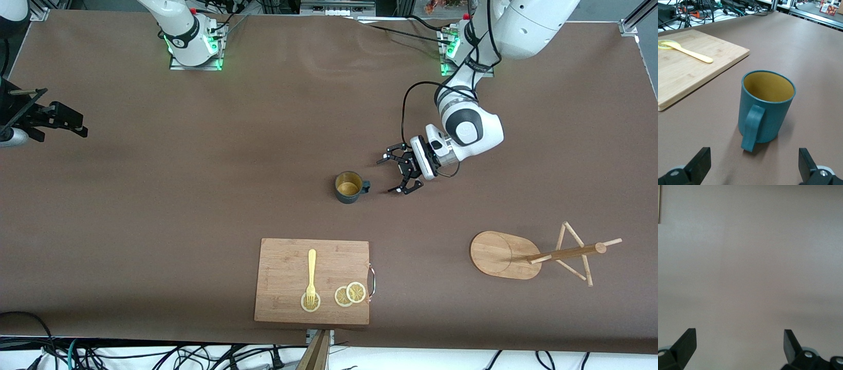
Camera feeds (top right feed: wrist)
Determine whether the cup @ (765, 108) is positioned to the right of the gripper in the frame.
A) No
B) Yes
B)
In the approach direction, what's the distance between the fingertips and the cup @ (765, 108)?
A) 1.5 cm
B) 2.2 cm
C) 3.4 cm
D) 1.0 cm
C)
